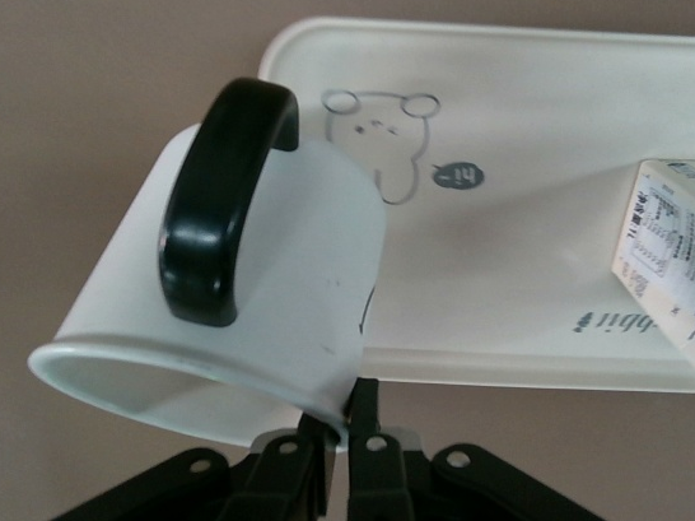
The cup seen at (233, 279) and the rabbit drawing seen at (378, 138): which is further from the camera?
rabbit drawing
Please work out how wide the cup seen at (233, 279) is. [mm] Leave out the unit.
80
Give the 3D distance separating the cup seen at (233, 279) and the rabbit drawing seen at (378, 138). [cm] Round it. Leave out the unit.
17
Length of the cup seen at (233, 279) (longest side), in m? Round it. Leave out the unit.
0.12
